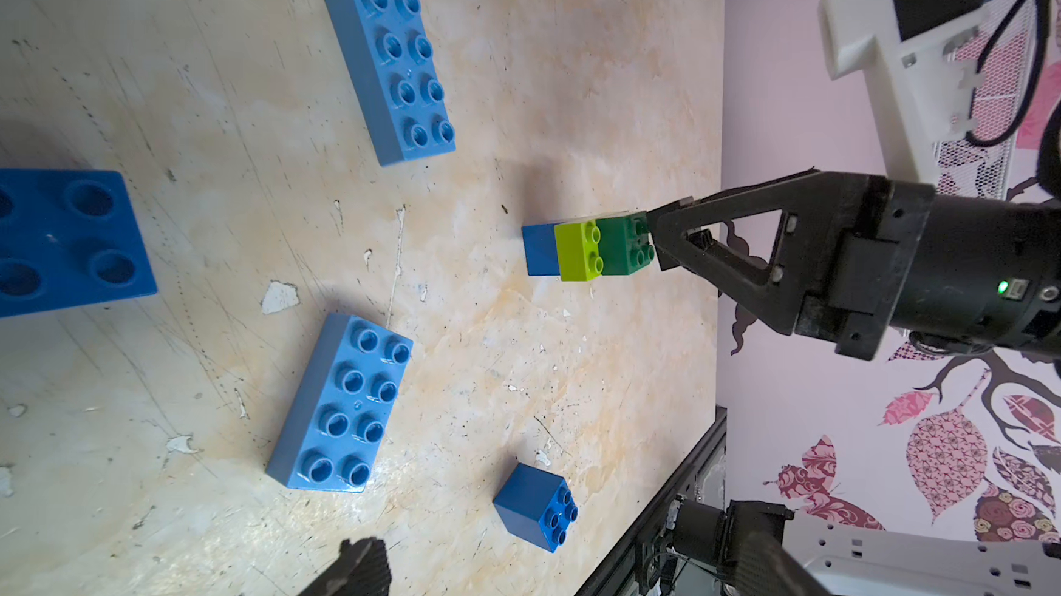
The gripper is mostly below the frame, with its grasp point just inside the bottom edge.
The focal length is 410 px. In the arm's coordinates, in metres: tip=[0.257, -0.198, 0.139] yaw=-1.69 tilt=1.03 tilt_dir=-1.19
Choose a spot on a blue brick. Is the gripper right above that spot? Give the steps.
Blue brick: at (87, 235)
Spot straight below the gripper: (334, 467)
Offset right in the picture: about -0.059 m
Offset up in the picture: about 0.073 m
Picture right, in the arm's axes = (cos(yaw), sin(yaw)) = (cos(-1.69), sin(-1.69)) = (-0.119, -0.993)
Picture up, in the arm's axes = (-sin(yaw), cos(yaw)) = (0.993, -0.119)
Move = offset right * picture right + offset up * picture up = -0.059 * (-0.119, -0.993) + 0.073 * (0.993, -0.119) = (0.080, 0.050) m
New position = tip + move = (0.257, -0.198) + (0.080, 0.050) = (0.337, -0.148) m
Distance to move = sqrt(0.080^2 + 0.050^2) = 0.094 m
Lined up (within 0.02 m)? 0.094 >= 0.02, so no
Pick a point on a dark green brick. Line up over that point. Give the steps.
Dark green brick: at (625, 243)
Spot straight below the gripper: (334, 467)
Offset right in the picture: about 0.136 m
Offset up in the picture: about 0.091 m
Picture right, in the arm's axes = (cos(yaw), sin(yaw)) = (cos(-1.69), sin(-1.69)) = (-0.119, -0.993)
Picture up, in the arm's axes = (-sin(yaw), cos(yaw)) = (0.993, -0.119)
Move = offset right * picture right + offset up * picture up = 0.136 * (-0.119, -0.993) + 0.091 * (0.993, -0.119) = (0.074, -0.146) m
New position = tip + move = (0.257, -0.198) + (0.074, -0.146) = (0.331, -0.344) m
Distance to move = sqrt(0.074^2 + (-0.146)^2) = 0.164 m
Lined up already (within 0.02 m)? 0.164 >= 0.02, so no
